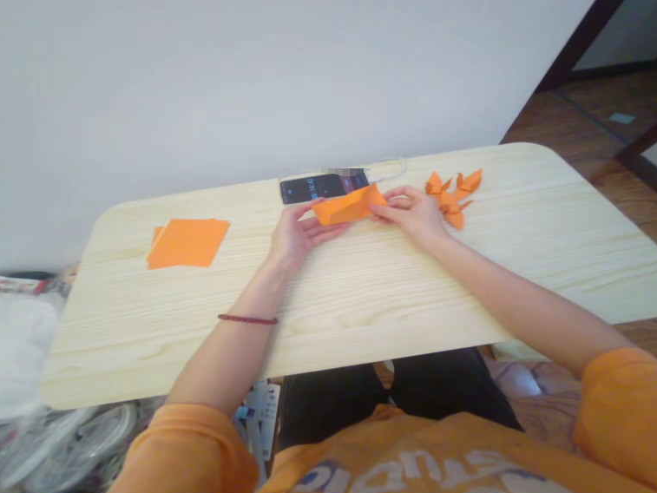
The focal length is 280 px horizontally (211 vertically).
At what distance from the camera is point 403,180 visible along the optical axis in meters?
0.453

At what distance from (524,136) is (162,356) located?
1.870 m

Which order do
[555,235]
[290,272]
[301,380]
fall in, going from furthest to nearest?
1. [301,380]
2. [555,235]
3. [290,272]

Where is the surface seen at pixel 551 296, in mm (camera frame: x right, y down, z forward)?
(222, 66, 269)

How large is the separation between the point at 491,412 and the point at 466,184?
1.411ft

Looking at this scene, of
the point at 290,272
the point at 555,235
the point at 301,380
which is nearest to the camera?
the point at 290,272

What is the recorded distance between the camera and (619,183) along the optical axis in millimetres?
1267

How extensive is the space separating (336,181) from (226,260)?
241 millimetres

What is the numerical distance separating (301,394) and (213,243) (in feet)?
1.076

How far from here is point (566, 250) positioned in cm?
35.7

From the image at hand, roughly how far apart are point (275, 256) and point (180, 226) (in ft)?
0.737

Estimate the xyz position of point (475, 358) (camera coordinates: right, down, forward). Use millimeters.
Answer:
(235, 238, 435)

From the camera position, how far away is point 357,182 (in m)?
0.448

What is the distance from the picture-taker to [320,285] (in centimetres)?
35.8

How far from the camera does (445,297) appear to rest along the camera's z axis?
0.335 metres

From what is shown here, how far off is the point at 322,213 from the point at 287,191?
0.115 metres

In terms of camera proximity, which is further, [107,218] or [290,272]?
[107,218]

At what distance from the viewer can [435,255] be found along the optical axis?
0.331 m

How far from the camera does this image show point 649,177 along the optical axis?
3.992 ft

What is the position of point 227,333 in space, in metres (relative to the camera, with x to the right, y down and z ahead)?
(-0.103, 0.118, 0.287)

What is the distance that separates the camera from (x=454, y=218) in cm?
39.0

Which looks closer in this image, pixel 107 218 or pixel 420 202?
pixel 420 202

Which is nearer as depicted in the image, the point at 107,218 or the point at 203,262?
the point at 203,262
